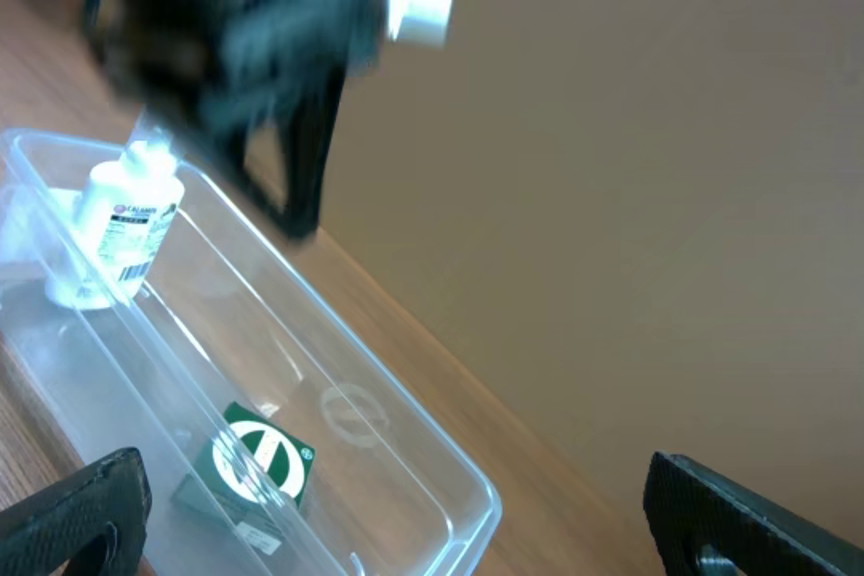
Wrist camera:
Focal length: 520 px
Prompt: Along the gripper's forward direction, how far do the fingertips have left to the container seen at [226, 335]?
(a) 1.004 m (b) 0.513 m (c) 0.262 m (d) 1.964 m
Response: c

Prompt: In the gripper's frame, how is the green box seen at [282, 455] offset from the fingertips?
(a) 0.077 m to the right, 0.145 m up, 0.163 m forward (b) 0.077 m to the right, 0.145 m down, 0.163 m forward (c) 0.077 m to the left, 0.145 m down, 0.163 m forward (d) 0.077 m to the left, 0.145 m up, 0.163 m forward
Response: c

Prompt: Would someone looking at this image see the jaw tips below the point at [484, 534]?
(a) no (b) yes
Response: a

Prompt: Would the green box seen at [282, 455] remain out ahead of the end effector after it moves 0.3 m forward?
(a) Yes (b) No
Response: b

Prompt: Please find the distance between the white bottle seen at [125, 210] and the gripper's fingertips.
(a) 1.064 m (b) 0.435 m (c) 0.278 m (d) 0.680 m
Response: c

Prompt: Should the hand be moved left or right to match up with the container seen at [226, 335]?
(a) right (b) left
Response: b

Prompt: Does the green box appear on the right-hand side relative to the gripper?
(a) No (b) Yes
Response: a

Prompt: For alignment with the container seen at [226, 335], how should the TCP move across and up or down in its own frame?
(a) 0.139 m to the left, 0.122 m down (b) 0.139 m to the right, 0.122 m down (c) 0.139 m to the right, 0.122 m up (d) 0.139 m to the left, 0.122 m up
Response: a

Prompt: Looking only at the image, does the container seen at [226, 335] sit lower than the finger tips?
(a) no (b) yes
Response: a

